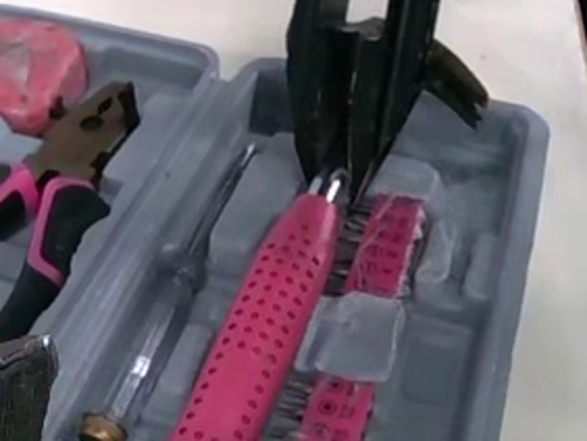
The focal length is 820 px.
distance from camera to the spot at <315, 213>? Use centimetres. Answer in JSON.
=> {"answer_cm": 25.9}
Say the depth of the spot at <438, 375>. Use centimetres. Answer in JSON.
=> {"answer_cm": 23.8}
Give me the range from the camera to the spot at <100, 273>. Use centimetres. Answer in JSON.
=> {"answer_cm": 24.7}
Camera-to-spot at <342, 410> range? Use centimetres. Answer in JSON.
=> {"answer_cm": 22.0}
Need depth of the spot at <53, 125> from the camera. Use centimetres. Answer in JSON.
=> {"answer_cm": 30.9}
